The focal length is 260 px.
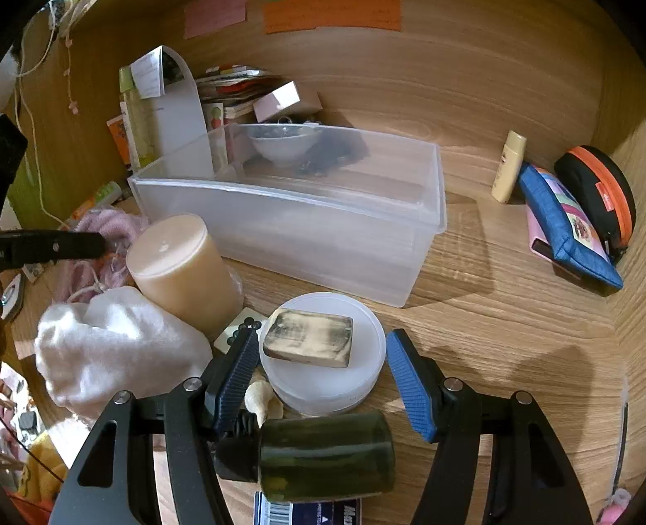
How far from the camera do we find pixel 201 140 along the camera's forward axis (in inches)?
9.71

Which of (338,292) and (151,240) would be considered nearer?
(151,240)

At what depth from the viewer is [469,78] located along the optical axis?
232 millimetres

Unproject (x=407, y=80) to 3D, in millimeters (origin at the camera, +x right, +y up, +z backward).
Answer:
(115, 249, -271)

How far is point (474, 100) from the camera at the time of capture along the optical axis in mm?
251

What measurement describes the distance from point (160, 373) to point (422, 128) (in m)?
0.390

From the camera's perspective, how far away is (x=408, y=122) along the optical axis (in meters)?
0.312

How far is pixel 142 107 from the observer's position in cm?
27.1

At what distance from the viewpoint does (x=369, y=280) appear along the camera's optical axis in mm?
163

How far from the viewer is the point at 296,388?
10.6 centimetres

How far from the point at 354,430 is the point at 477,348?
10.9 centimetres

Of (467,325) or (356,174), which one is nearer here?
(467,325)

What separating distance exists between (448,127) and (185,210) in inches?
13.38

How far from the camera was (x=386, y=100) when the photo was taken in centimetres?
30.2

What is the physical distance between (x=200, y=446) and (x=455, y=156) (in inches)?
15.92

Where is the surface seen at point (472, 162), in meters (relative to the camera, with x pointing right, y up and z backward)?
(0.219, 0.148, -0.309)

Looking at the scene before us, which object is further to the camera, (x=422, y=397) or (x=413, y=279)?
(x=413, y=279)
